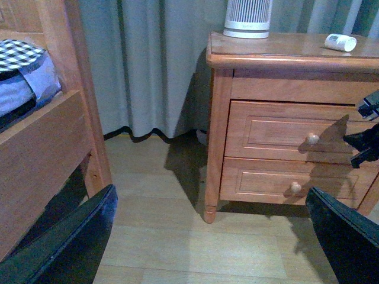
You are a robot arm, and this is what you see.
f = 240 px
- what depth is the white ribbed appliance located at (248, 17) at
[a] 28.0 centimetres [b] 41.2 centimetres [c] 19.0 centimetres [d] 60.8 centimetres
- d
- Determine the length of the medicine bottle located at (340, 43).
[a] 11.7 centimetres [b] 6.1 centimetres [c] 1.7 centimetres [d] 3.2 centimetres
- b
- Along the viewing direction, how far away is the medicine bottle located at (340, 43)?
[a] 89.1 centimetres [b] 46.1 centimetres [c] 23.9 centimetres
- b
